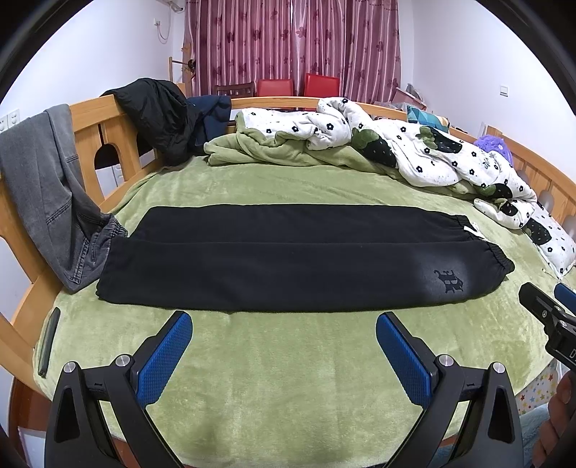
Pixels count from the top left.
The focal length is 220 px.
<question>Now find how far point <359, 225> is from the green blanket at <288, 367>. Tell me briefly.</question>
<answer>approx 14.1 in</answer>
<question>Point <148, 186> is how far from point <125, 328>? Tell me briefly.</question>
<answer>I get 23.2 in.</answer>
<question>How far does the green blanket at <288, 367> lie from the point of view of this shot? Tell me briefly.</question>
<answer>Its depth is about 10.0 in.</answer>
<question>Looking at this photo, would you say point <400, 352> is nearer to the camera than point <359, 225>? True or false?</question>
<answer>True</answer>
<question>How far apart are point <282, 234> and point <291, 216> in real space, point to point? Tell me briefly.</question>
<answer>Close to 2.9 in.</answer>
